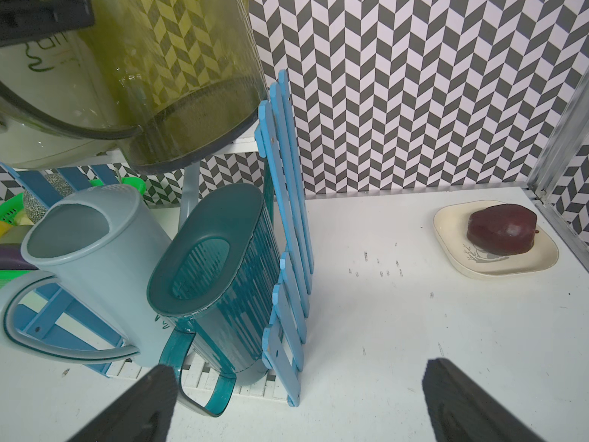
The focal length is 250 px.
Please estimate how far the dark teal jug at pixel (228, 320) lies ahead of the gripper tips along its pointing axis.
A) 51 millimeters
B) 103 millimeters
B)
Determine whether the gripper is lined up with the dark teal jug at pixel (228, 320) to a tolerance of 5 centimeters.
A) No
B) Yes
A)
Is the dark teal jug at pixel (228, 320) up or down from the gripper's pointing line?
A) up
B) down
B)
